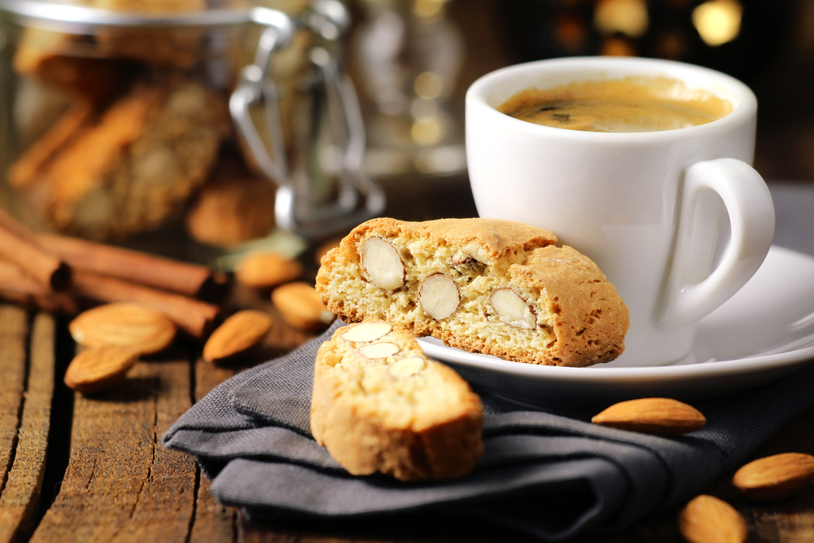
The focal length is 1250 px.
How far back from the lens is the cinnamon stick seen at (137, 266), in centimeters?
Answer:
Its depth is about 35.2 centimeters.
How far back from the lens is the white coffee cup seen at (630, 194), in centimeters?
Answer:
Its depth is about 26.7 centimeters.
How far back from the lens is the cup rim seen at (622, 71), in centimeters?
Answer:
Its depth is about 30.1 centimeters.
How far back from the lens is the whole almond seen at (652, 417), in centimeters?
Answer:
Its depth is about 24.6 centimeters.
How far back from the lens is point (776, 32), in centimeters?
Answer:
Its depth is about 43.8 centimeters.
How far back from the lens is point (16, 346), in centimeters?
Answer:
Its depth is about 32.4 centimeters.
